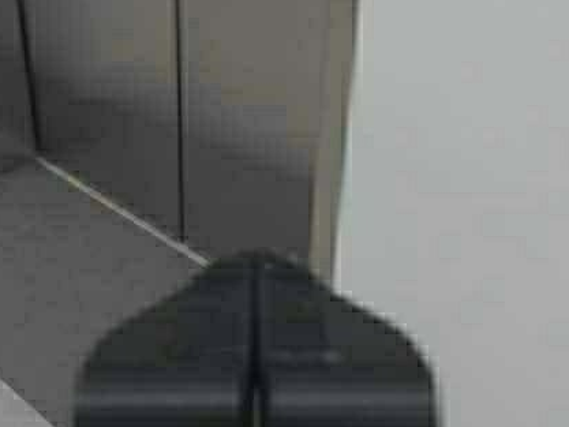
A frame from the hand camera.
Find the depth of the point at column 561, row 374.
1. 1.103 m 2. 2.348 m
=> 1
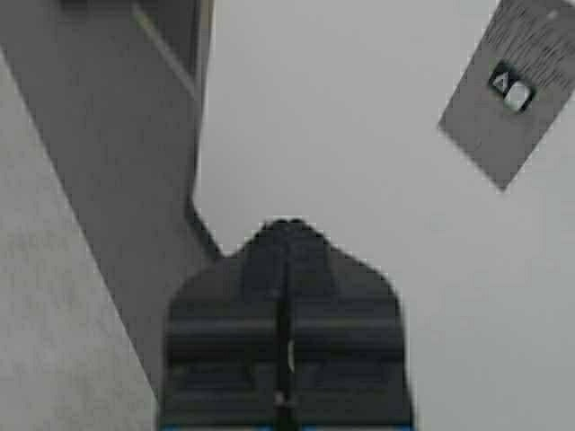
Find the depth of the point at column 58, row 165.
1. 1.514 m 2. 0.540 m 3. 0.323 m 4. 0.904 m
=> 1
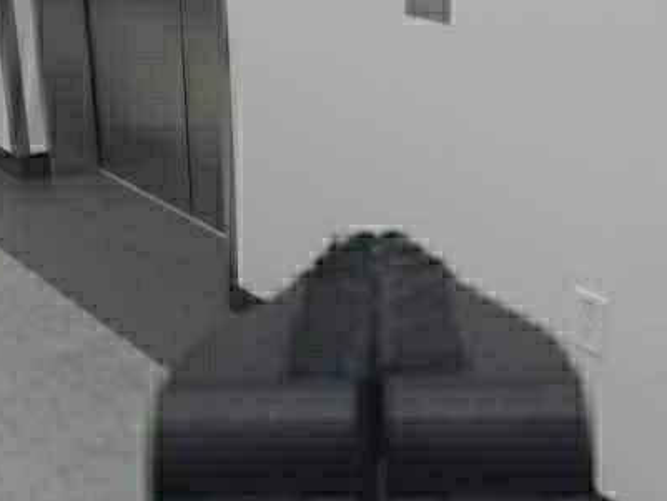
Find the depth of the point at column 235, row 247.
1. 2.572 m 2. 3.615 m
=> 1
